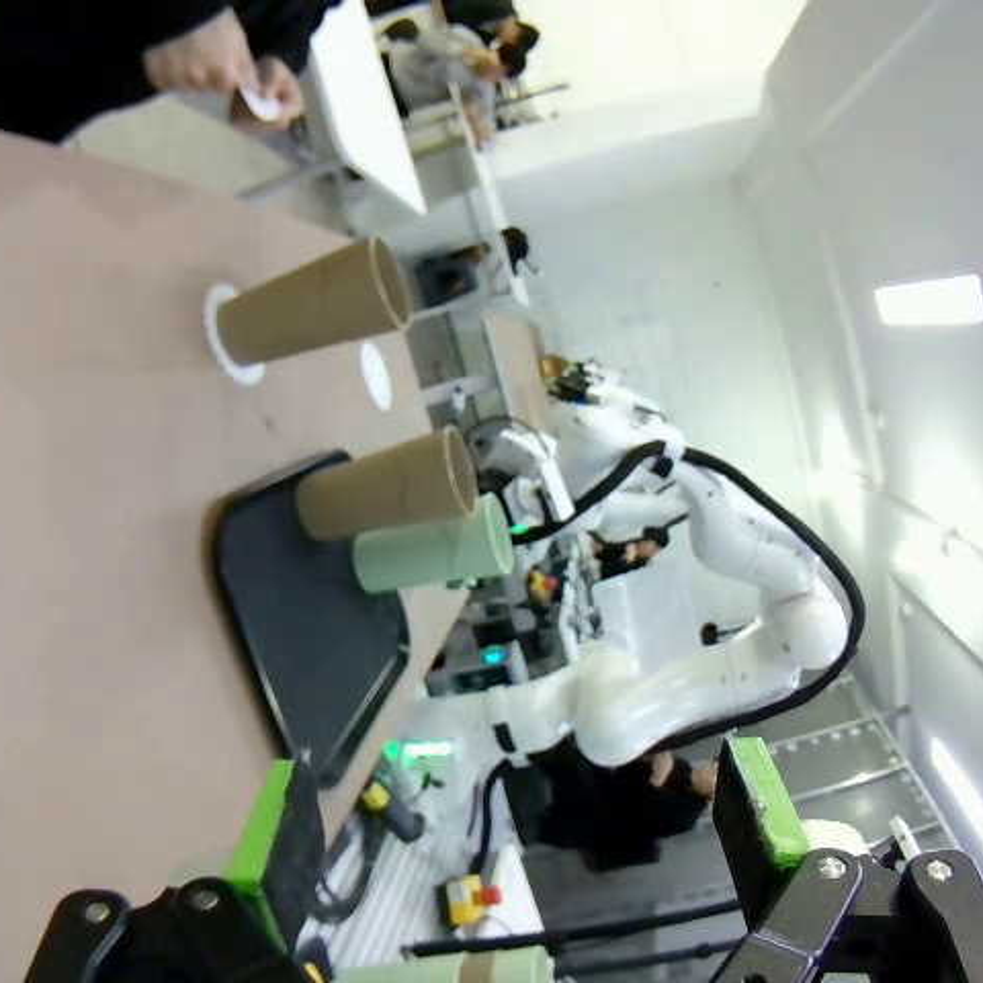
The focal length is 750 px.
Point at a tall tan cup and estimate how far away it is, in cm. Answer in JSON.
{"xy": [351, 295], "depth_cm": 59.0}
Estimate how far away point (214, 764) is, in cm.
48.3
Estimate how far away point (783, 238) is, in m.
4.229
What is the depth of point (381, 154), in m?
1.440
